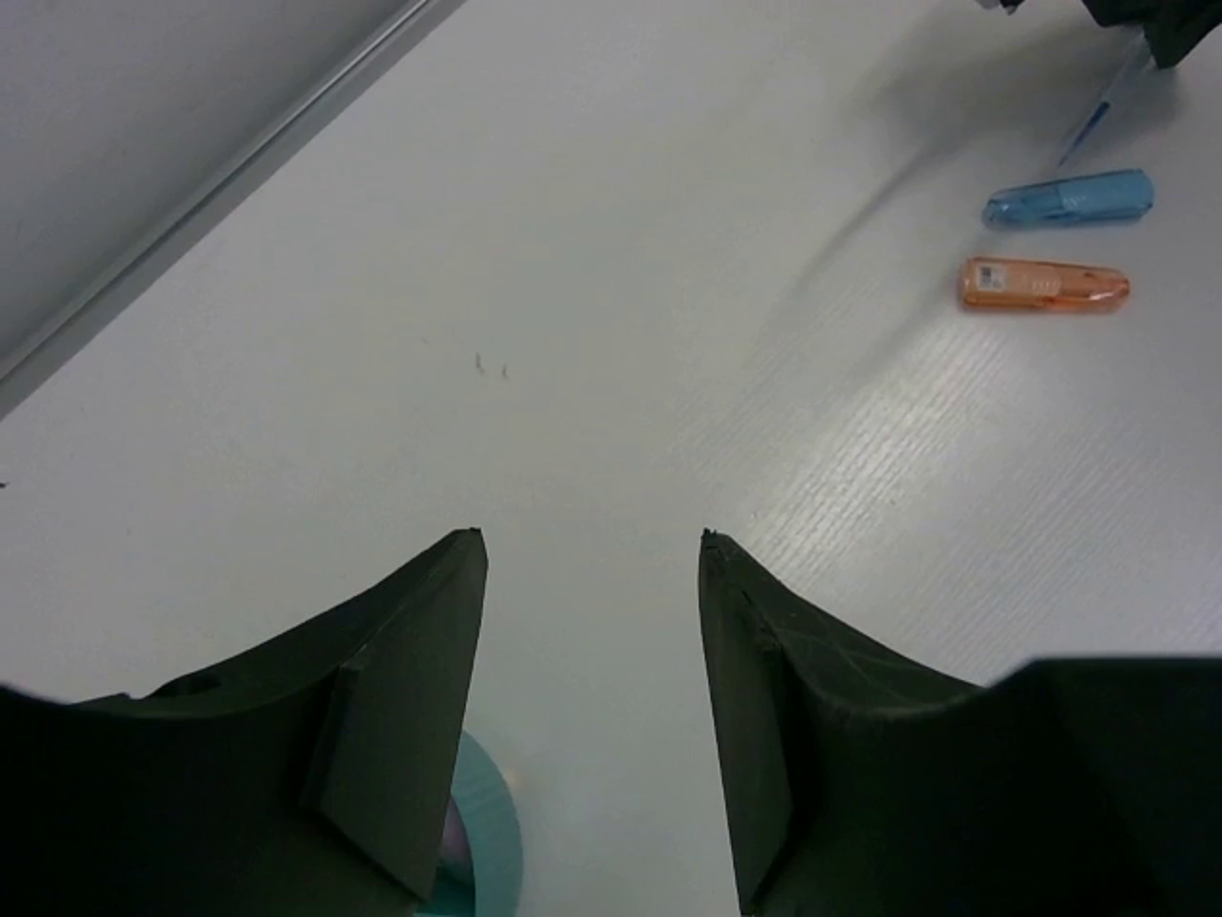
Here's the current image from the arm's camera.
how wide would u say the orange highlighter is
The real width of the orange highlighter is roughly 1 inch.
Give an estimate of the overall length of the orange highlighter.
Lengthwise, the orange highlighter comes in at around 3 inches.
